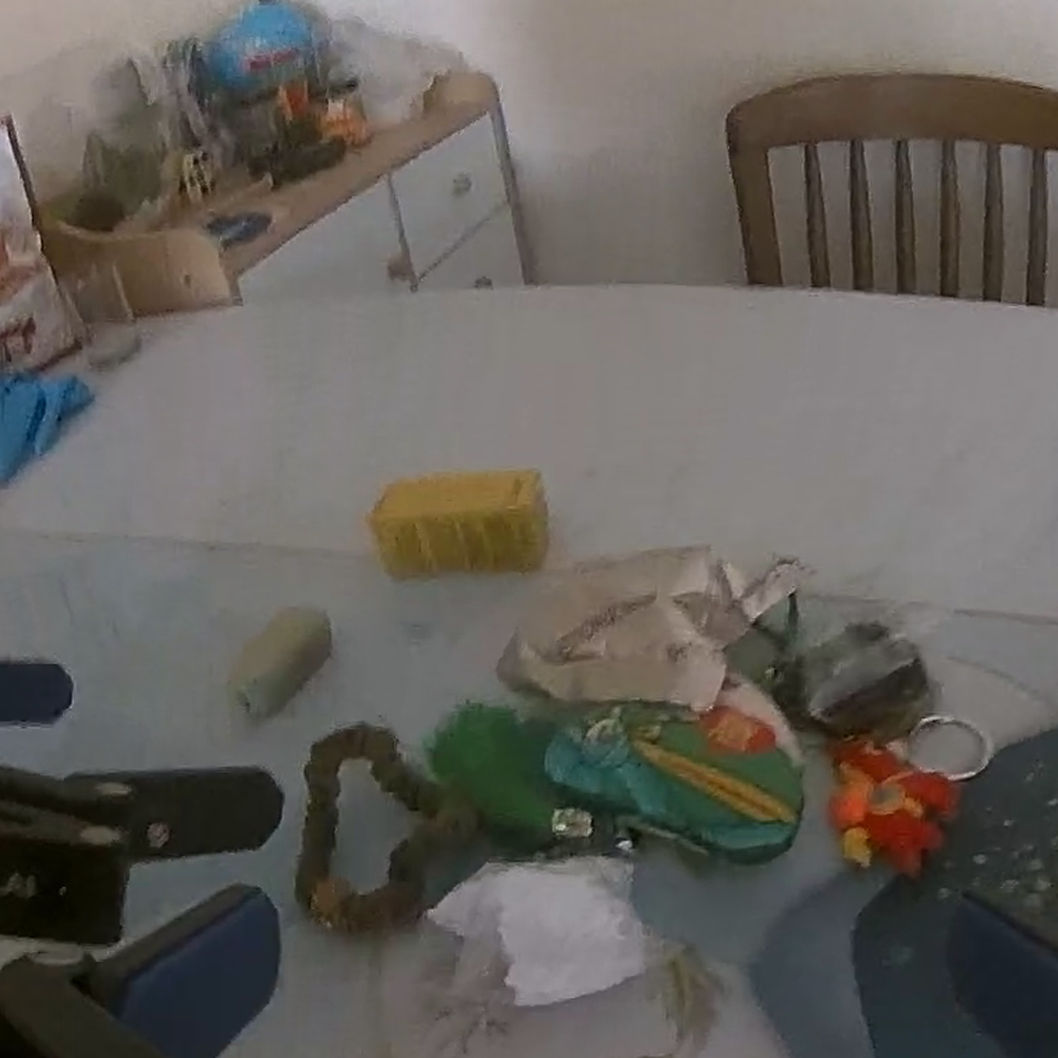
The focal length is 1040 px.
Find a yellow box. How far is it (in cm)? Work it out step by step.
Position in the image: (462, 522)
Edge pixels: (369, 528), (549, 518)
Size in the image = √((549 − 369)² + (528 − 518)²) = 180 px
Real size ≈ 7.8 cm
Depth = focal length × real size ÷ size in the image = 1040 × 7.8 ÷ 180 = 45.1 cm
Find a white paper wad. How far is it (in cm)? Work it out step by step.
Position in the image: (553, 926)
Edge pixels: (525, 863), (563, 1003)
Size in the image = √((563 − 525)² + (1003 − 863)²) = 145 px
Real size ≈ 4.1 cm
Depth = focal length × real size ÷ size in the image = 1040 × 4.1 ÷ 145 = 29.4 cm
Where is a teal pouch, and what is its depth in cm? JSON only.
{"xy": [685, 780], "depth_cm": 29.6}
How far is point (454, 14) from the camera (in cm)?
115.1
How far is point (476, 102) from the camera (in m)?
1.19
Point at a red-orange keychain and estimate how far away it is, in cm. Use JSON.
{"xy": [894, 801], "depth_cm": 30.3}
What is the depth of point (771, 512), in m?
0.45
